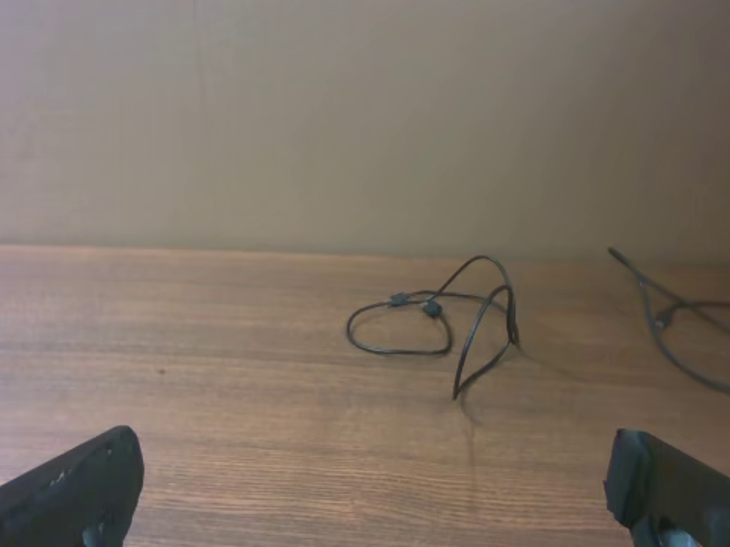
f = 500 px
The z-distance from the camera to the point at (x=236, y=140) is 23 inches.
When the point at (x=636, y=362) and the point at (x=295, y=167) are compared by distance to the camera, the closer is the point at (x=636, y=362).
The point at (x=634, y=178) is more remote from the camera than the point at (x=221, y=366) by 6 inches.
Measured point to point, the point at (x=636, y=362) and the point at (x=236, y=140) are 19 inches apart.
The distance between the camera and the point at (x=400, y=432) comes out to 14 inches.
As the crow flies, the point at (x=634, y=178) to the point at (x=463, y=417) is 15 inches.
The straight-line distance between the point at (x=400, y=432) and the point at (x=295, y=167) is 14 inches.
The z-distance from the camera to the point at (x=463, y=417) is 14 inches.
